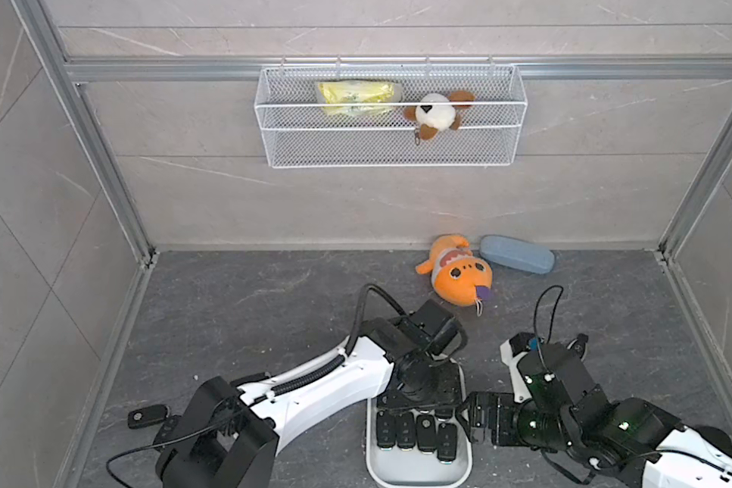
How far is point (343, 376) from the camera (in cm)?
58.0
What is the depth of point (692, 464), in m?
0.51
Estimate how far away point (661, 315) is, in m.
1.12
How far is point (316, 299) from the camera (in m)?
1.14
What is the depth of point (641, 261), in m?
1.22
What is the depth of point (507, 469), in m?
0.91
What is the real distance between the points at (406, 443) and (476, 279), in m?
0.34
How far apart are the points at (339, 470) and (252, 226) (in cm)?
59.4
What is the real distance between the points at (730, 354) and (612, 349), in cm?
25.8
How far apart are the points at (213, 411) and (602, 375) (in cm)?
77.5
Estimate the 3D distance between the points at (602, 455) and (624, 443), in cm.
2.5
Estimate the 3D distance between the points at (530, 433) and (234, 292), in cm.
70.2
